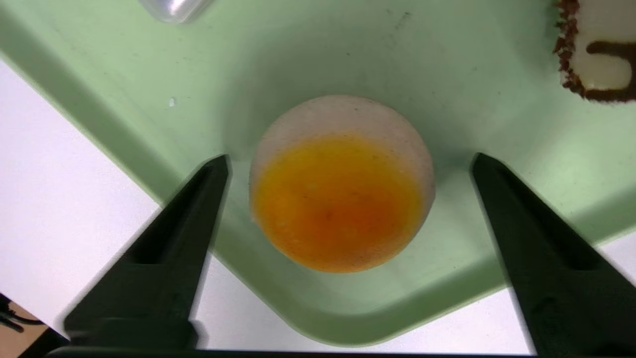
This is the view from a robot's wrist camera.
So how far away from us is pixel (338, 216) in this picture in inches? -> Close to 3.9 inches.
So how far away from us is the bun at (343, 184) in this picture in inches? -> Close to 3.7 inches.
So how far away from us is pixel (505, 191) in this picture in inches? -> Close to 3.6 inches.
